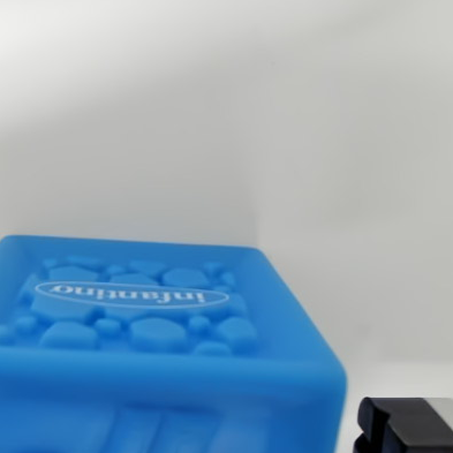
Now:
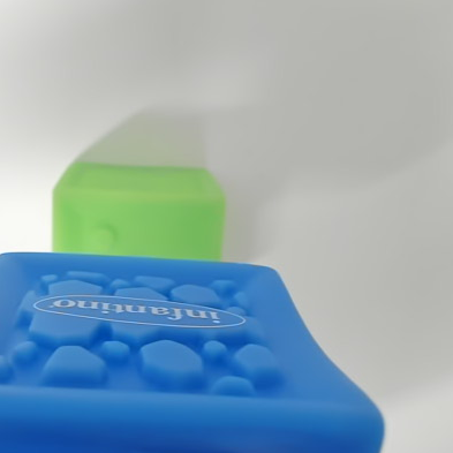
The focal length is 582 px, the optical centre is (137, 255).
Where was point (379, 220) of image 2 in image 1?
out of view
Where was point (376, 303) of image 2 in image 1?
out of view
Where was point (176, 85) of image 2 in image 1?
out of view
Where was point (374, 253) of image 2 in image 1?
out of view
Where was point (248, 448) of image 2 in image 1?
moved
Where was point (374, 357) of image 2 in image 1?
out of view
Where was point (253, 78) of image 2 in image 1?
out of view
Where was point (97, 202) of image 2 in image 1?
out of view
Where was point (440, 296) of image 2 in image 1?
out of view
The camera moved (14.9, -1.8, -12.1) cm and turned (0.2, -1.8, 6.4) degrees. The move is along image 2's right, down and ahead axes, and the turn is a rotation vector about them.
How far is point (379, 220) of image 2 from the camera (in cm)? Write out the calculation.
In image 1: out of view, so can't triangulate
Depth by eye ≈ 23.1 cm
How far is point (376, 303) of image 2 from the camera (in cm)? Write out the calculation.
In image 1: out of view, so can't triangulate
Depth by eye ≈ 24.2 cm
